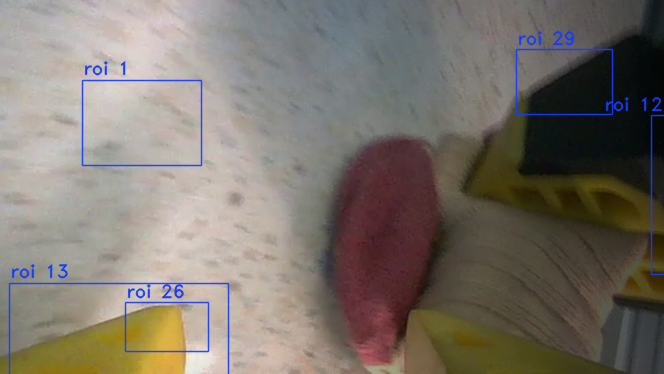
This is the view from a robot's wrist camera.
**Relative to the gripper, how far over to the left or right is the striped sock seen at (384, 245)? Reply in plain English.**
About 0.025 metres right.

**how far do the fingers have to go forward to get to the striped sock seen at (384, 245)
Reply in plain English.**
Roughly 0.053 metres.

